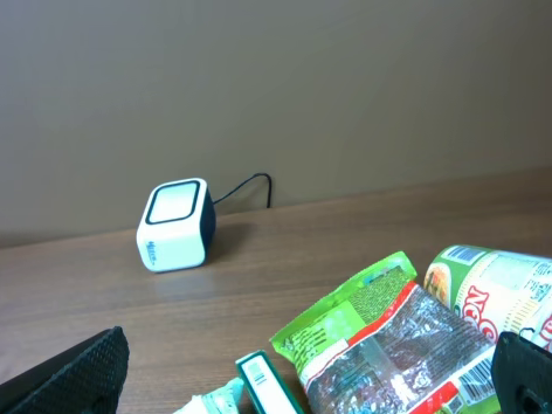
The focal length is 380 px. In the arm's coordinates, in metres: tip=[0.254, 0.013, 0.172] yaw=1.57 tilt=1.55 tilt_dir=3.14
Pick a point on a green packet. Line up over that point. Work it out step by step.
Green packet: pixel (390, 358)
Going straight down, the gripper lands: below the image
Gap right in the image: about 0.031 m
Gap up in the image: about 0.121 m
Image right, in the arm's axes = (cos(yaw), sin(yaw)) = (cos(1.57), sin(1.57)) = (0.001, 1.000)
Image up, in the arm's axes = (-sin(yaw), cos(yaw)) = (-1.000, 0.001)
Move = gap right * image right + gap up * image up = 0.031 * (0.001, 1.000) + 0.121 * (-1.000, 0.001) = (-0.121, 0.031) m
Goal = tip + move = (0.254, 0.013) + (-0.121, 0.031) = (0.133, 0.044) m
Length of the move = sqrt((-0.121)^2 + 0.031^2) = 0.125 m
Lined up before the move (within 0.02 m)? 0.125 >= 0.02, so no
